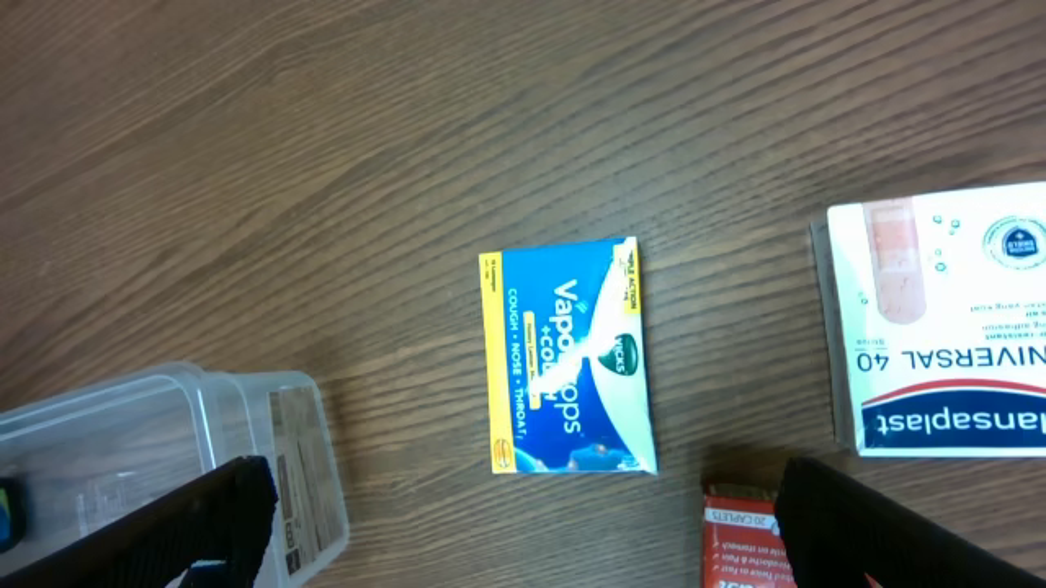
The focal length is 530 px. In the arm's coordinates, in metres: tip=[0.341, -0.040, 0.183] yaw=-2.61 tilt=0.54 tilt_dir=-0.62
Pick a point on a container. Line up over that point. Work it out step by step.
Container: pixel (103, 446)
Where the gripper would land: (601, 384)
Offset right in the image ≈ -0.351 m
Offset up in the image ≈ -0.060 m
Image right, in the arm's axes = (cos(yaw), sin(yaw)) = (cos(-2.61), sin(-2.61)) = (-0.862, -0.507)
Image up, in the arm's axes = (-sin(yaw), cos(yaw)) = (0.507, -0.862)
Move = offset right · image right + offset up · image up = -0.351 · (-0.862, -0.507) + (-0.060) · (0.507, -0.862) = (0.272, 0.230) m
Goal = tip + move = (0.341, -0.040) + (0.272, 0.230) = (0.613, 0.190) m
Distance to move = √(0.272² + 0.230²) = 0.356 m
Lined up already (within 0.02 m)? 0.356 ≥ 0.02, so no
